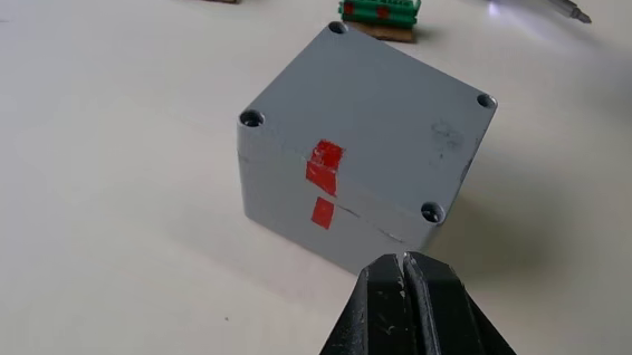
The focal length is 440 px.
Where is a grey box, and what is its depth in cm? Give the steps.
Position in the image: (358, 144)
Edges: (254, 100), (454, 200)
Apparent size = sqrt((454 - 254)**2 + (200 - 100)**2) = 224 px
True size ~ 7.6 cm
Depth = focal length * true size / apparent size = 440 * 7.6 / 224 = 14.9 cm
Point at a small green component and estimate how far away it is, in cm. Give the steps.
Position in the image: (358, 7)
Edges: (340, 5), (416, 13)
Apparent size = sqrt((416 - 340)**2 + (13 - 5)**2) = 76 px
True size ~ 4.6 cm
Depth = focal length * true size / apparent size = 440 * 4.6 / 76 = 26.6 cm
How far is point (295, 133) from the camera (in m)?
0.15
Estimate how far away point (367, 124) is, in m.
0.16
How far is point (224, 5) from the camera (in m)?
0.26
